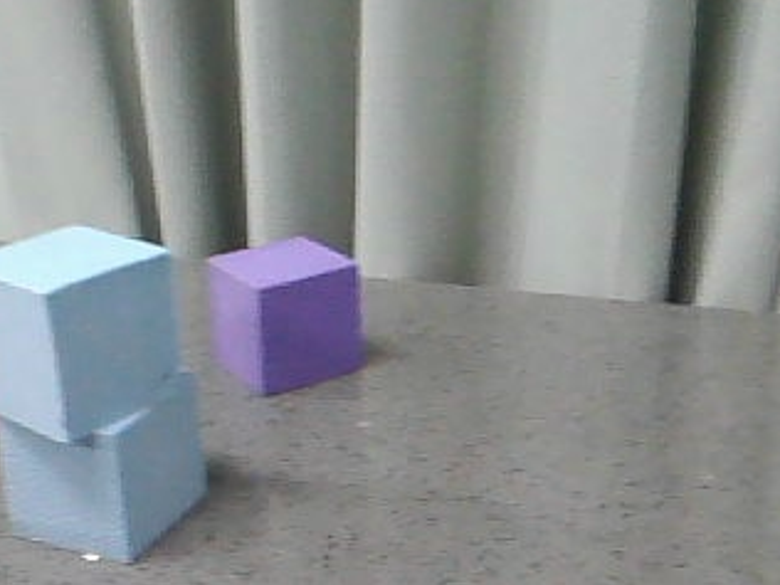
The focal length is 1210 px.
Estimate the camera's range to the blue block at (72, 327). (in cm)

44.2 centimetres

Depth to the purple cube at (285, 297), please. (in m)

0.606 metres

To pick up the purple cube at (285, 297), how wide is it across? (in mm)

79 millimetres

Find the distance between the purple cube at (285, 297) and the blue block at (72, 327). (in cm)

18.4 centimetres

